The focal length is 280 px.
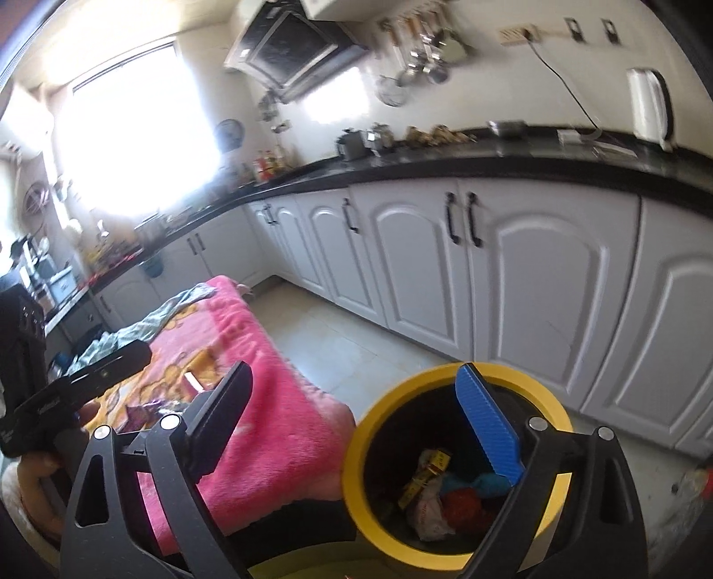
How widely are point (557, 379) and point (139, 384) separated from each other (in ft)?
3.335

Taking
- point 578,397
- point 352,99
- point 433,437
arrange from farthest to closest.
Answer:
point 352,99 > point 578,397 > point 433,437

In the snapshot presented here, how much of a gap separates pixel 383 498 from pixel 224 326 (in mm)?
443

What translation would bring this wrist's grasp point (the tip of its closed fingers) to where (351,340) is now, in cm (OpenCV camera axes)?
(-1.4, 19.2, 115.6)

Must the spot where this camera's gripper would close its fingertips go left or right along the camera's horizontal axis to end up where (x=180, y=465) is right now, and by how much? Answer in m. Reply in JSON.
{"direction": "left", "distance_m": 0.047}

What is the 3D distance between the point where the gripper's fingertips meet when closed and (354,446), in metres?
0.221

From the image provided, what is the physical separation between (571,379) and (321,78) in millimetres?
1834

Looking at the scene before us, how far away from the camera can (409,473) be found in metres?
0.374

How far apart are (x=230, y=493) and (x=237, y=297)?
0.515 meters

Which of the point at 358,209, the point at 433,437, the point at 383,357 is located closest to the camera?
the point at 433,437

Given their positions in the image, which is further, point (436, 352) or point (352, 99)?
point (352, 99)

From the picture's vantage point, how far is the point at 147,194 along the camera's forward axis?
1.672 meters

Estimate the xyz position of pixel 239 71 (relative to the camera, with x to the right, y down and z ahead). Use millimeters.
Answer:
(-1101, -2130, 1805)

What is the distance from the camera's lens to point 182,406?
0.340 meters

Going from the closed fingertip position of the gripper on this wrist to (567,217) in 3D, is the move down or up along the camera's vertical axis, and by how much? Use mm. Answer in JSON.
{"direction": "up", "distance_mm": 174}

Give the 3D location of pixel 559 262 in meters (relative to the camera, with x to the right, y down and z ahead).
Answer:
(0.409, -0.061, 0.430)

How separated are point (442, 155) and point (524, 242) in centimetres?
26.8

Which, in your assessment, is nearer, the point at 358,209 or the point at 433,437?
the point at 433,437

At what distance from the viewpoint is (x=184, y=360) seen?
467 millimetres

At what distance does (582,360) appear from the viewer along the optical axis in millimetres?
467

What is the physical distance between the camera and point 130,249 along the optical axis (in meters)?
1.655

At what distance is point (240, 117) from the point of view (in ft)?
6.486

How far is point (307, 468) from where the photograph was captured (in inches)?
9.53

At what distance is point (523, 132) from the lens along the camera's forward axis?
25.81 inches

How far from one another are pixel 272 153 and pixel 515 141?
198.2 cm

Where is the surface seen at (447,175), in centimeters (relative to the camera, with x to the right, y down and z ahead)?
(20.2, -25.6, 53.3)

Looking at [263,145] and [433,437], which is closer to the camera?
[433,437]
